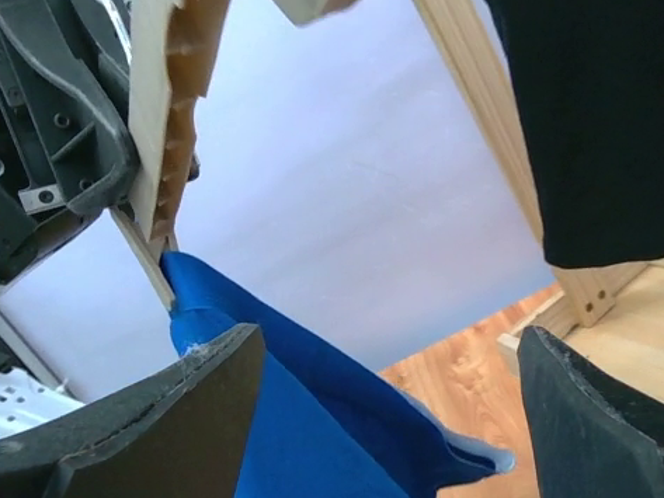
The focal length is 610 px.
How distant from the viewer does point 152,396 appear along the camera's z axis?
0.101m

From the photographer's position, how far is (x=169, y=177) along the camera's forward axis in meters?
0.228

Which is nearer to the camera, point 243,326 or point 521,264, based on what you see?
point 243,326

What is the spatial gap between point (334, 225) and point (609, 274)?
1.118 feet

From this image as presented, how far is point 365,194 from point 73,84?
53.1 cm

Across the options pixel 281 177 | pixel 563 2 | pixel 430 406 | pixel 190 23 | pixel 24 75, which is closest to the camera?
pixel 190 23

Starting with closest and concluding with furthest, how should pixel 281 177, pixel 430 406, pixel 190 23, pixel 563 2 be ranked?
pixel 190 23, pixel 563 2, pixel 430 406, pixel 281 177

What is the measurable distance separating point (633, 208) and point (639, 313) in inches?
15.61

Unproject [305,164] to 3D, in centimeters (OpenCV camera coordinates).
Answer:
(-3.0, -10.3, 75.1)

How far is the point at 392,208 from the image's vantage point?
2.524 ft

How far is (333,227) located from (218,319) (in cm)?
49.9

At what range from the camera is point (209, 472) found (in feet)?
0.377

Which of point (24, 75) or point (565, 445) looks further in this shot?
point (24, 75)

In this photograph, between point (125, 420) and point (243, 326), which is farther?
point (243, 326)

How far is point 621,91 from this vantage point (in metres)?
0.257

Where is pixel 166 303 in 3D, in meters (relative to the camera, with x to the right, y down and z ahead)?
(-0.078, 0.026, 0.301)

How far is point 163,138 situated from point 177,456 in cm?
11.6

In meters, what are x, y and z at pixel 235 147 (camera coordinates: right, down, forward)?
(-0.112, -0.120, 0.744)

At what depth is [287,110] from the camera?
0.728 meters

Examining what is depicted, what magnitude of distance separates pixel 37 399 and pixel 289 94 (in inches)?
16.08

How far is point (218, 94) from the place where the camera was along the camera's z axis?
72.3cm

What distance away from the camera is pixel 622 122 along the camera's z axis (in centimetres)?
26.3

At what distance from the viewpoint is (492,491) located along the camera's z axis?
1.721ft
